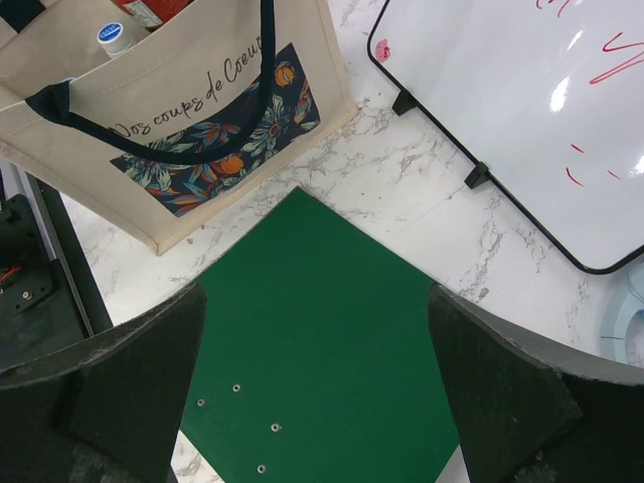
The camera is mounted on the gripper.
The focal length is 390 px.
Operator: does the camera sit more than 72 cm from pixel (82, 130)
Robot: No.
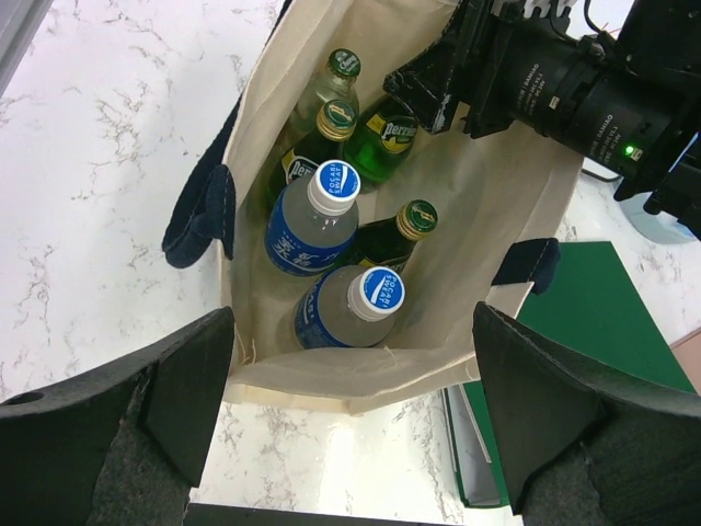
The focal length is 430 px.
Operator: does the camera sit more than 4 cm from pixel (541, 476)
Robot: Yes.
